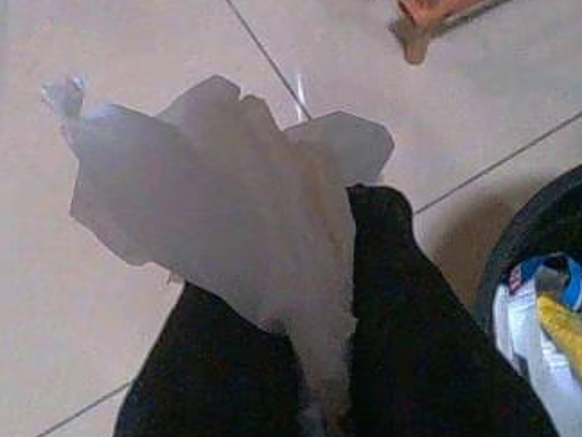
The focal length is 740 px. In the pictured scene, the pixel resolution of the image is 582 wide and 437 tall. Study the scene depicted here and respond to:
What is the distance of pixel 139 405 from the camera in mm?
61

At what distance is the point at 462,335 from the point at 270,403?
0.02m

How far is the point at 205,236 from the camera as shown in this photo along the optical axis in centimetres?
7.1

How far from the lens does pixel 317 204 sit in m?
0.07

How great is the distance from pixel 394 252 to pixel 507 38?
2.499 ft

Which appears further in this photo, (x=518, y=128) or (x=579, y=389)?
(x=518, y=128)

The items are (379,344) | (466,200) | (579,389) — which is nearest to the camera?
(379,344)

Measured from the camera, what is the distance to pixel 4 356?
27.74 inches

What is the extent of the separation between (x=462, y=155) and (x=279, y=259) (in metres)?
0.69

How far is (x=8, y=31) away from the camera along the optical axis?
0.82 m

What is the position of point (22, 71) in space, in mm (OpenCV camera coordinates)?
(-304, -166, 801)

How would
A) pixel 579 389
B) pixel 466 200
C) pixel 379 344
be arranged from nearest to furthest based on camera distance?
pixel 379 344
pixel 579 389
pixel 466 200

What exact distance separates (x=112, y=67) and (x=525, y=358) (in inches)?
20.78

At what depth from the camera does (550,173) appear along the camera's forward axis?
0.73 m

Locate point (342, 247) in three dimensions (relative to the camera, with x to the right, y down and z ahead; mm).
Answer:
(5, 3, 72)

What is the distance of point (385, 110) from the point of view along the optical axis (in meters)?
0.76

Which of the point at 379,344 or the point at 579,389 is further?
the point at 579,389

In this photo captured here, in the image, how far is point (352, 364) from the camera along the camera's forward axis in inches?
2.62

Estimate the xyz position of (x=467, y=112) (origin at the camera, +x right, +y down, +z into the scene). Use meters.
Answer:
(0.180, -0.109, 0.752)

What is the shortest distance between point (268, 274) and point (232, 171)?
13mm

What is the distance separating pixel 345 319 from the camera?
6.7cm

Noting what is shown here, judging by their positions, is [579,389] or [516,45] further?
[516,45]
